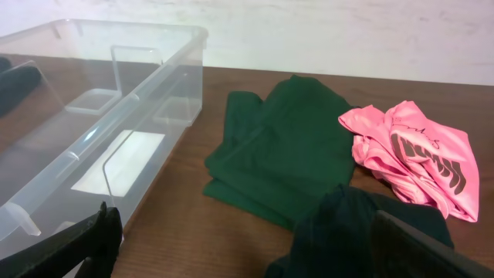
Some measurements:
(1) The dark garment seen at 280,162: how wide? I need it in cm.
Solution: roughly 19cm
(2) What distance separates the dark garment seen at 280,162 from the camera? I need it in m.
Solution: It's roughly 0.31m from the lens.
